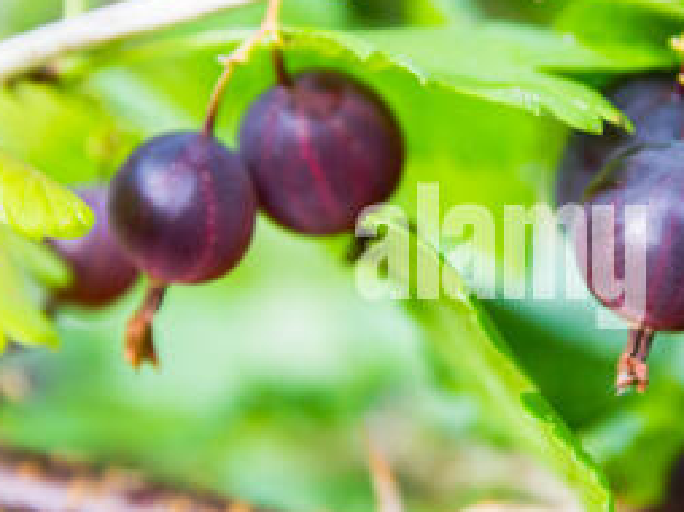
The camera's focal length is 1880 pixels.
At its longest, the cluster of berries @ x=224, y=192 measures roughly three centimetres.
